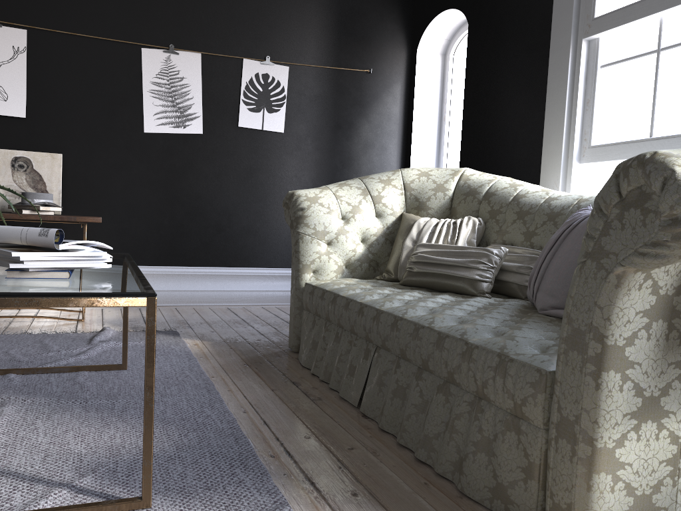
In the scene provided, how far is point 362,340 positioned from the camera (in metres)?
2.55

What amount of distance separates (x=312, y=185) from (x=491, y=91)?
174 centimetres

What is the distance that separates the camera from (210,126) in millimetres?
4930

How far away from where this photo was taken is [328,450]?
6.48 feet

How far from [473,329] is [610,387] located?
62cm

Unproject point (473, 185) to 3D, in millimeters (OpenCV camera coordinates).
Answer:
(772, -477, 3433)

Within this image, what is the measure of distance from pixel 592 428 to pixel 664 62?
97.4 inches

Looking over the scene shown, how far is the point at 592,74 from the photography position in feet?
11.3

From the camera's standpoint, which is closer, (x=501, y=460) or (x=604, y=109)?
(x=501, y=460)

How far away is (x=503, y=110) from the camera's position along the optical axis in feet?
14.1

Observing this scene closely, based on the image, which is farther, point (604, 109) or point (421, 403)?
point (604, 109)

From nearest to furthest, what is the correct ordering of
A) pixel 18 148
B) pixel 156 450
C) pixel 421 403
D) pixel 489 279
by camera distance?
1. pixel 156 450
2. pixel 421 403
3. pixel 489 279
4. pixel 18 148

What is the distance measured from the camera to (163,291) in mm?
4875

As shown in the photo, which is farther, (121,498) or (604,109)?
(604,109)

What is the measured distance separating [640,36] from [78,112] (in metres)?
3.88

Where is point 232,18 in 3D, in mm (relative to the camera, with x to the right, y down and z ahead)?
(-901, -2076, 4918)

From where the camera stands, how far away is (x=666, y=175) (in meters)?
1.14

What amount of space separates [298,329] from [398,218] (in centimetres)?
89

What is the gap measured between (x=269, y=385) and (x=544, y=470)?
1.48 meters

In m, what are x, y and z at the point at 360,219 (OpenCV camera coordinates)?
(0.12, -0.28, 3.48)

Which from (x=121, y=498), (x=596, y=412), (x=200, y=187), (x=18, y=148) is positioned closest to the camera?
(x=596, y=412)

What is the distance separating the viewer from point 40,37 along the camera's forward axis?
14.4 ft

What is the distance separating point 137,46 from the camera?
466 centimetres
